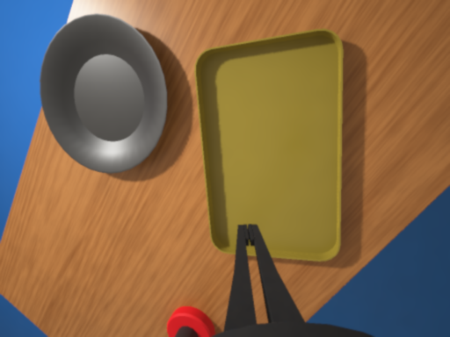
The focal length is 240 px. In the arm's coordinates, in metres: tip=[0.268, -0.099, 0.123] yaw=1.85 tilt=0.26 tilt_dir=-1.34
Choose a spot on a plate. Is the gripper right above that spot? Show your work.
Plate: at (103, 93)
Where the gripper would land: (274, 165)
Error right in the picture ~ -0.283 m
Error up in the picture ~ 0.113 m
Picture right, in the arm's axes = (cos(yaw), sin(yaw)) = (cos(1.85), sin(1.85)) = (-0.276, 0.961)
Picture up, in the arm's axes = (-sin(yaw), cos(yaw)) = (-0.961, -0.276)
Move = error right * picture right + error up * picture up = -0.283 * (-0.276, 0.961) + 0.113 * (-0.961, -0.276) = (-0.030, -0.303) m
New position = tip + move = (0.268, -0.099) + (-0.030, -0.303) = (0.238, -0.402) m
Length of the move = sqrt((-0.030)**2 + (-0.303)**2) = 0.304 m
Lined up (within 0.02 m)? 0.304 >= 0.02, so no
